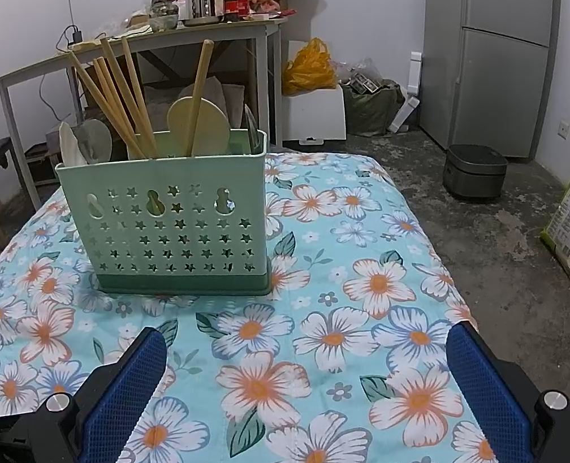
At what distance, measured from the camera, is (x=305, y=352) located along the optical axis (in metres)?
0.269

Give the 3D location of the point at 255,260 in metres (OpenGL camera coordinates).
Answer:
(-0.027, -0.027, -0.316)

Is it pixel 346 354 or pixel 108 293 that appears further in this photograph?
pixel 108 293

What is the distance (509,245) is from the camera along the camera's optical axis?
45.49 inches

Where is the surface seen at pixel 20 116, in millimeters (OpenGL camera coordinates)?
(-1725, 740, -1687)

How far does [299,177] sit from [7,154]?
200.6 centimetres

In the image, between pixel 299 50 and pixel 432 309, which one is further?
pixel 299 50

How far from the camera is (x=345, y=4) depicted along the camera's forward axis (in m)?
1.893

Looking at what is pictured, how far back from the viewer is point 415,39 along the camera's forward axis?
77.51 inches

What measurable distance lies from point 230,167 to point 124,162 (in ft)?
0.283

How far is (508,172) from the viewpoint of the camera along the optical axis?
168.2cm

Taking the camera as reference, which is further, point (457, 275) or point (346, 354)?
point (457, 275)

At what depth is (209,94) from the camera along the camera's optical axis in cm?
155.1

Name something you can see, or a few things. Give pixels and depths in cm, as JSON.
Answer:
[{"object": "caddy", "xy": [172, 210], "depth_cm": 28.0}, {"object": "grey refrigerator", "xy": [488, 17], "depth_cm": 133.8}]

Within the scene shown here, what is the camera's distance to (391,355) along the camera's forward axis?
0.847 feet

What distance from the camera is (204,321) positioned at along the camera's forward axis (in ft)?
0.968

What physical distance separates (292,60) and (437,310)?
1.933m

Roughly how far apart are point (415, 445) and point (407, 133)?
2215mm
